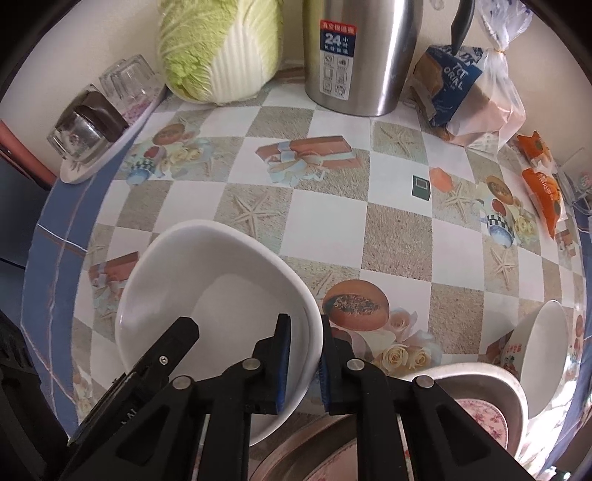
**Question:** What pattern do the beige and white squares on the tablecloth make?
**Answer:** A checkered pattern

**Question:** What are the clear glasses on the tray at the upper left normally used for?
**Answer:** Drinking from

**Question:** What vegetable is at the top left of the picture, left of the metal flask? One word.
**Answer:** Cabbage

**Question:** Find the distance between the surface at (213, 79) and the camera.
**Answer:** 171mm.

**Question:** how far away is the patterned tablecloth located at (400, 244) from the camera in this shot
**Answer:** 180mm.

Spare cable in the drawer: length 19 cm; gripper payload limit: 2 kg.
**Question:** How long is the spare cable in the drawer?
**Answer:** The spare cable is 19 cm long.

